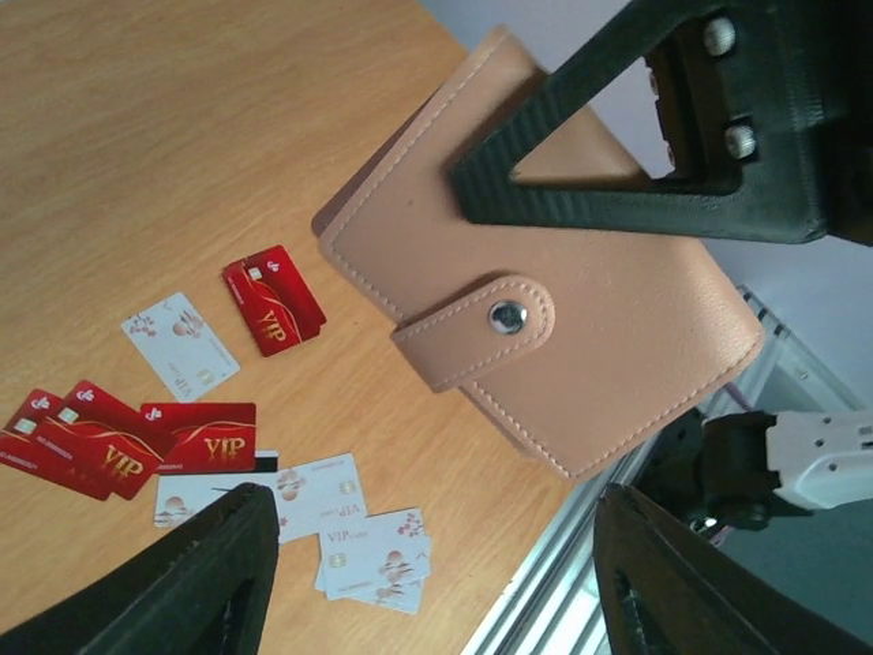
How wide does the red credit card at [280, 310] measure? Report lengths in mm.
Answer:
60 mm.
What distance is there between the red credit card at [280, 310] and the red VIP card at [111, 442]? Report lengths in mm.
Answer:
164 mm.
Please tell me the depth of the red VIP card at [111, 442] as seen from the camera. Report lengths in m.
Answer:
0.390 m.
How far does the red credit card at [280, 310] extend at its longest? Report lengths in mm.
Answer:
91 mm.
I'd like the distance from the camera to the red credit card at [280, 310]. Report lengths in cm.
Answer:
47.0 cm.
